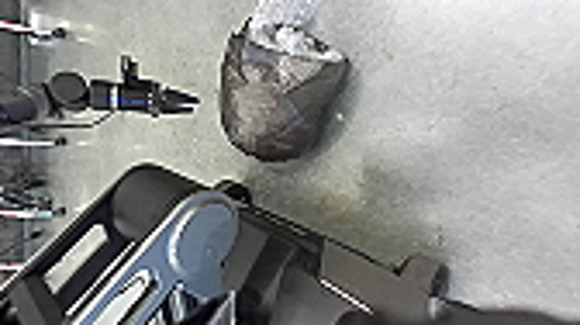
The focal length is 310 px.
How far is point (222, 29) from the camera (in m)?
1.026
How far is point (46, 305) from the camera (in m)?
0.440
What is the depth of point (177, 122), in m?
1.226
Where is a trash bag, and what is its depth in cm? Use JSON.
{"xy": [281, 67], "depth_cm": 64.2}
